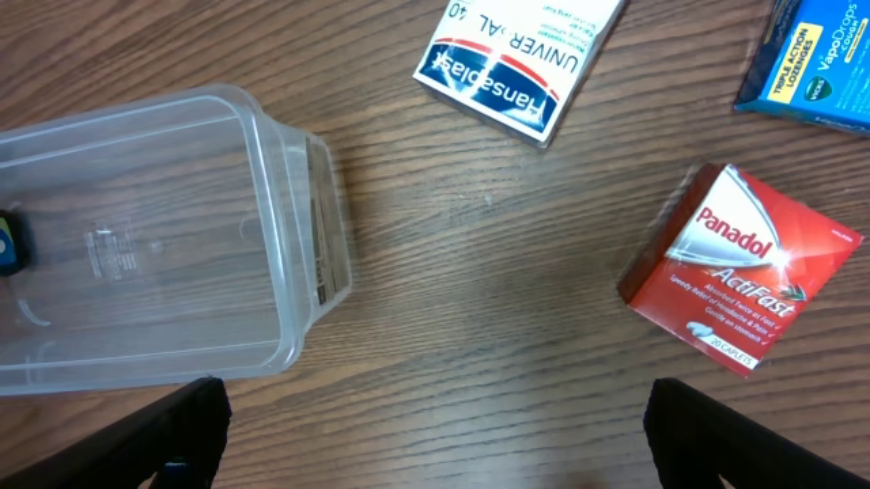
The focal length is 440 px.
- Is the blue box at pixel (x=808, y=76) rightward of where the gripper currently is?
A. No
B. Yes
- B
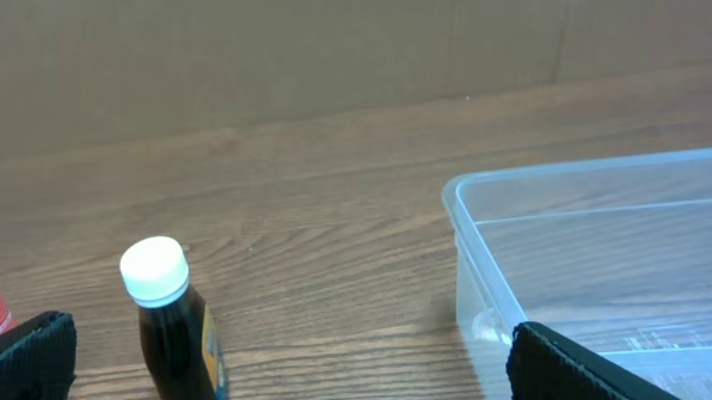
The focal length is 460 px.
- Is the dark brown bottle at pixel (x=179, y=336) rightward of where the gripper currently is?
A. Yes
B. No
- B
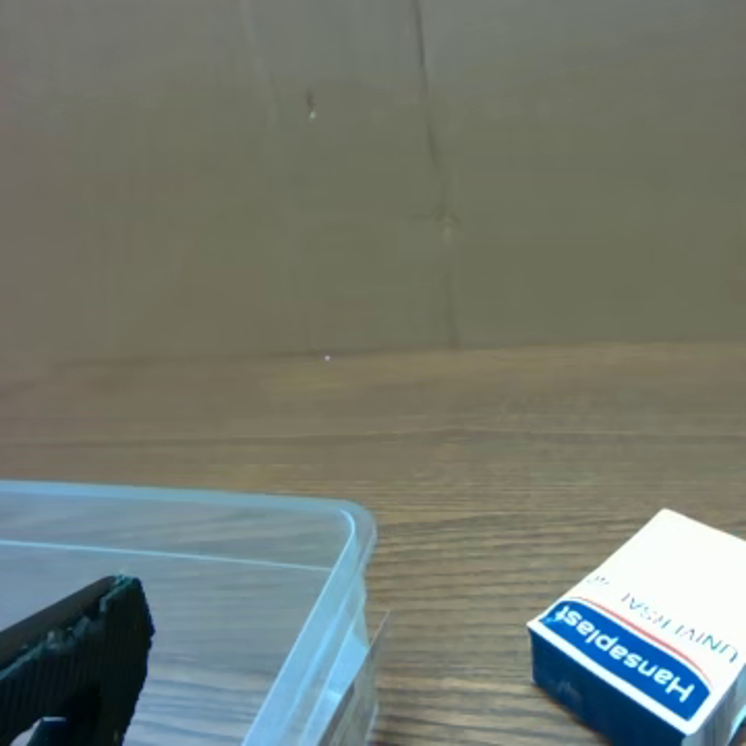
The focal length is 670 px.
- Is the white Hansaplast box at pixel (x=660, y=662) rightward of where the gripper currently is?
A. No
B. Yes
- B
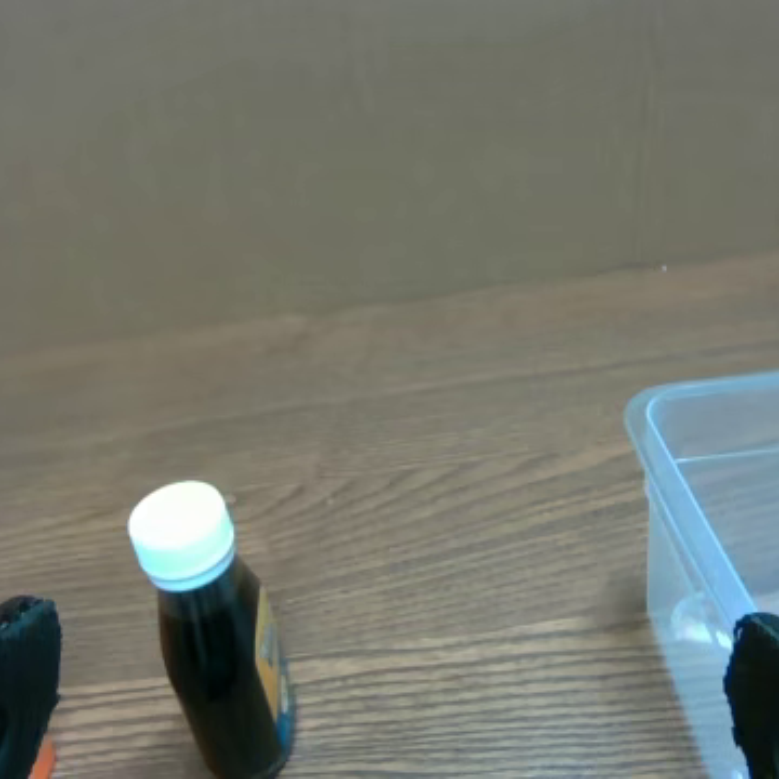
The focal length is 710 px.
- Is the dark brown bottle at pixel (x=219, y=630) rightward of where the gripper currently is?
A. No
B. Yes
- A
